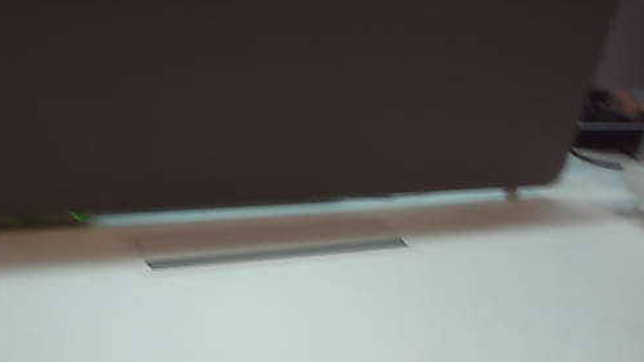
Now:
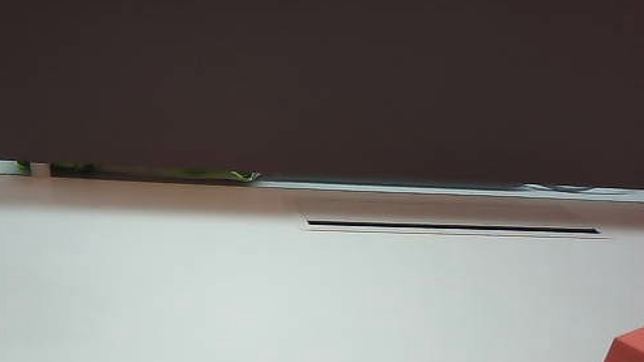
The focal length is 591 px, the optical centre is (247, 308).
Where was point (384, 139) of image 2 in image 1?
[213, 172]
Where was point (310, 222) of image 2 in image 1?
[150, 263]
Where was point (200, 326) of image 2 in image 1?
out of view
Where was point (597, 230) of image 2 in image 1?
[404, 241]
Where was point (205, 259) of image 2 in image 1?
[46, 326]
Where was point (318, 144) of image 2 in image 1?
[149, 182]
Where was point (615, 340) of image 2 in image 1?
out of view
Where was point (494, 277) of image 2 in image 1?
[319, 307]
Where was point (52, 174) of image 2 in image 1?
out of view
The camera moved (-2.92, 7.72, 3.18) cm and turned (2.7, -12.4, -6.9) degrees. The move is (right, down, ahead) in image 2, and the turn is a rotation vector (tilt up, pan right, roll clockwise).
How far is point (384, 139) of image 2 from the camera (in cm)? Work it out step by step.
Same point in image 1: (213, 172)
Lens distortion: small
Without the rotation = (213, 172) rotated by (-2.7, 12.4, 6.9) degrees = (356, 204)
Shift in y = 204 - 139 = 65 px
Pixels from centre = 204 - 308 = -104 px
Depth = (focal length * move down - pixels from centre * move ahead) / shift = (591 * 7.72 - (-104) * 3.18) / 65 = (4562.52 - (-330.72)) / 65 = 4893.24 / 65 = 75.3 cm
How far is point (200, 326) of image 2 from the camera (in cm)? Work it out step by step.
Same point in image 1: out of view, so can't triangulate
Estimated depth ~ 46.1 cm
